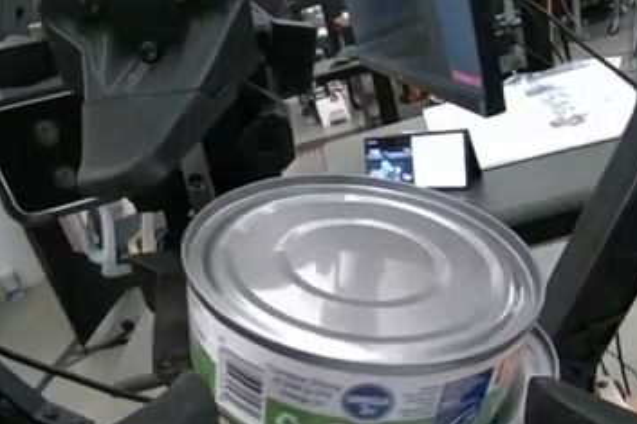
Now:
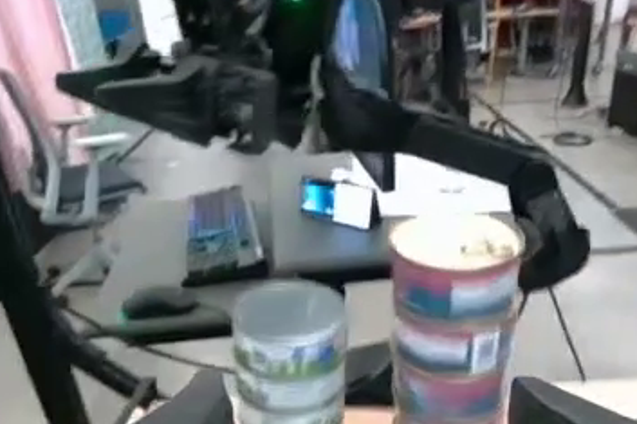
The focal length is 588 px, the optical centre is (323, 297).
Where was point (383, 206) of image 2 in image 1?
[481, 153]
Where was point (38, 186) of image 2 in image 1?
[96, 241]
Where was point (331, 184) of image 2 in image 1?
[405, 141]
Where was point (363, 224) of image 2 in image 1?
[458, 182]
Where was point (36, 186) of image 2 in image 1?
[95, 241]
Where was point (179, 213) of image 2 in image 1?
hidden
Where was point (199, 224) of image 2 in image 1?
hidden
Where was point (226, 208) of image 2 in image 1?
hidden
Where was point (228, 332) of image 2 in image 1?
hidden
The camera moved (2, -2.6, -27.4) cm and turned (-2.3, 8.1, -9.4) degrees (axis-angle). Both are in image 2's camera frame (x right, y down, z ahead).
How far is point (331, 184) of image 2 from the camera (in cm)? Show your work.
Match in image 1: (405, 141)
Lens distortion: small
Without the rotation = (405, 141) rotated by (2.3, -8.1, 9.4) degrees = (348, 126)
Shift in y = 126 − 184 = -58 px
Pixels from centre = 126 − 297 = -171 px
Depth = (focal length × move down − pixels from centre × move ahead) / shift = (588 × (-2.6) − (-171) × (-27.4)) / (-58) = (-1528.8 − 4685.4) / (-58) = -6214.2 / (-58) = 107.1 cm
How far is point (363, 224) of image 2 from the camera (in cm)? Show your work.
Match in image 1: (458, 182)
Lens distortion: small
Without the rotation = (458, 182) rotated by (2.3, -8.1, 9.4) degrees = (392, 177)
Shift in y = 177 − 224 = -47 px
Pixels from centre = 177 − 297 = -120 px
Depth = (focal length × move down − pixels from centre × move ahead) / shift = (588 × (-2.6) − (-120) × (-27.4)) / (-47) = (-1528.8 − 3288) / (-47) = -4816.8 / (-47) = 102.5 cm
